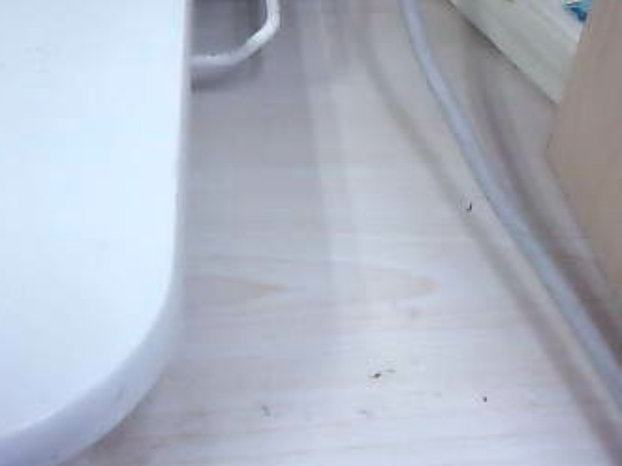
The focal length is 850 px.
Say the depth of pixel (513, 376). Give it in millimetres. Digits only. 262
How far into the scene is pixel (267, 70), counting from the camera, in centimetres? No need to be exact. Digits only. 37
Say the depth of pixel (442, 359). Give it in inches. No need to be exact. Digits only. 10
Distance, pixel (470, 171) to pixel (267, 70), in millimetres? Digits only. 105
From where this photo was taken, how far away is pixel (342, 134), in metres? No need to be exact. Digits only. 0.34
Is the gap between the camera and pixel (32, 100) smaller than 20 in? Yes.
